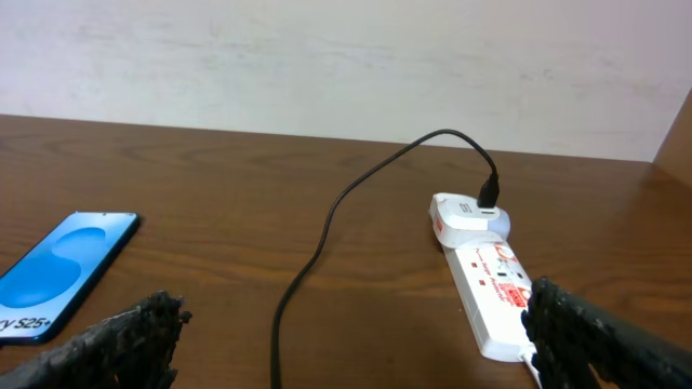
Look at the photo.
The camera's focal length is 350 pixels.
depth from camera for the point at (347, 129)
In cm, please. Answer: 62.0 cm.
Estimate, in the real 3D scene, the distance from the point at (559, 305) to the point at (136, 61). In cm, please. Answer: 65.5 cm.
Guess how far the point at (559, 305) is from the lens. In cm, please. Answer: 7.8 cm.
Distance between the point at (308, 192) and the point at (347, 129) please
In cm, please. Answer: 20.5 cm.
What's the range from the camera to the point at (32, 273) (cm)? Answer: 29.9 cm.
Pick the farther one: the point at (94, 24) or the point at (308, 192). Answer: The point at (94, 24).
